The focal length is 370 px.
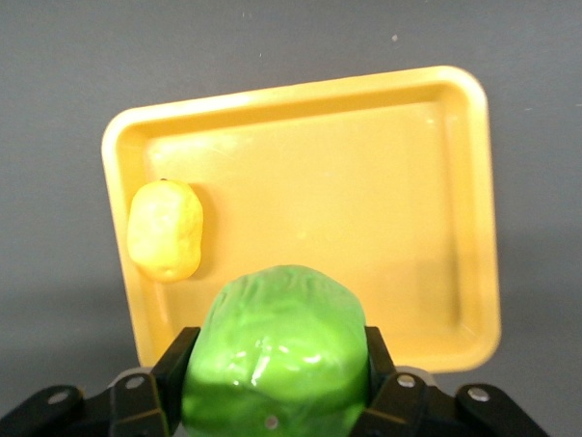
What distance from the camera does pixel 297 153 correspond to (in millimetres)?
341

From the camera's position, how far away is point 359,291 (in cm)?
35.4

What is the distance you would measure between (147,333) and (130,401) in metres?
0.255

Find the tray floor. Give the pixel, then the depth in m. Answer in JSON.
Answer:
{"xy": [372, 186], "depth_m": 0.340}

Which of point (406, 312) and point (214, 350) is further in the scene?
point (406, 312)

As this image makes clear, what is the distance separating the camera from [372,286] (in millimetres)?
352

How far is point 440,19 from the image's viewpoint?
320 mm

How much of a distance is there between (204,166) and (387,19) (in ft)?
0.687

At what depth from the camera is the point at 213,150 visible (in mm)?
346

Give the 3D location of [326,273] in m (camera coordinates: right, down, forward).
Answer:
(0.033, 0.052, 0.354)

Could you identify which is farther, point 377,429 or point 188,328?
point 188,328

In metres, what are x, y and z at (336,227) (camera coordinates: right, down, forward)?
(0.043, 0.008, 0.347)

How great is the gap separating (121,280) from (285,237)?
0.556ft

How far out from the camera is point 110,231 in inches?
14.41

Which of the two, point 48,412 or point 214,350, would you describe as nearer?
point 48,412

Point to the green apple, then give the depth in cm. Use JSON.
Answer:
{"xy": [276, 360], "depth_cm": 11.5}

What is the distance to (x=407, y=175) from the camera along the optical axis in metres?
0.336

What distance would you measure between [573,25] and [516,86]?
66 millimetres

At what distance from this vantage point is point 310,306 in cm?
13.0
